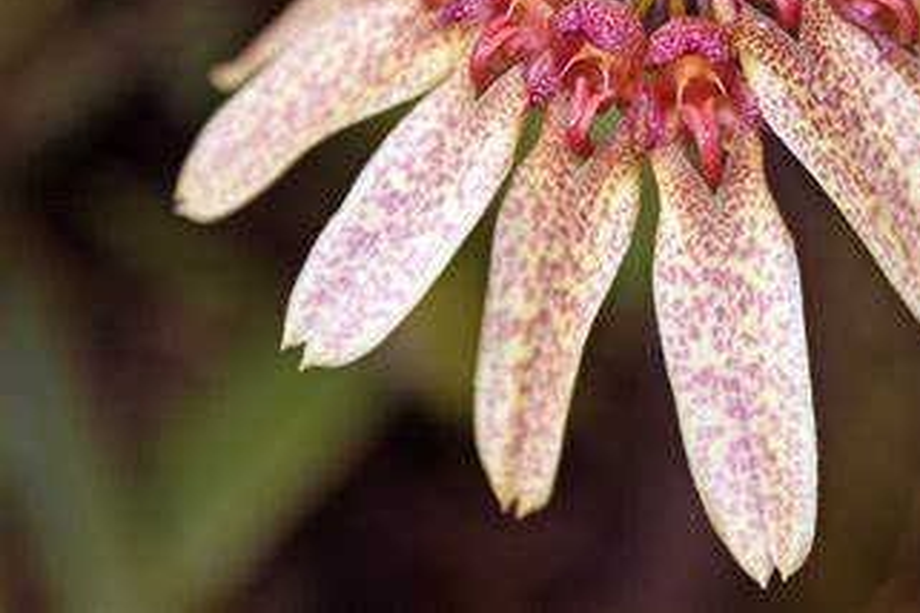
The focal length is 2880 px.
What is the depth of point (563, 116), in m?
0.149
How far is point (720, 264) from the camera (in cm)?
14.3
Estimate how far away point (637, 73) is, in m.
0.147
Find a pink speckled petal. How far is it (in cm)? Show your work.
Position in the image: (738, 356)
Edge pixels: (680, 150), (766, 580)
Apparent span = √((766 − 680)² + (580 − 150)²) = 439 px
Physical span ≈ 2.1 cm
Distance = focal length × physical span / apparent span = 2880 × 2.1 / 439 = 13.8 cm
